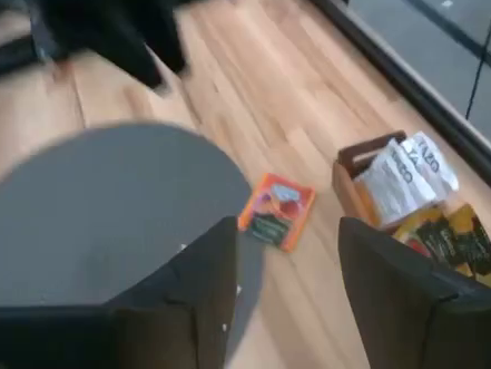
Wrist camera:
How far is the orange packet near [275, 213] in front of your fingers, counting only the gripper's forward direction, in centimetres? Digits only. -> 25.5
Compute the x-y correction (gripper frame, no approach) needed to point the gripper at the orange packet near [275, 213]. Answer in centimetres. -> right 0.8; down 12.6
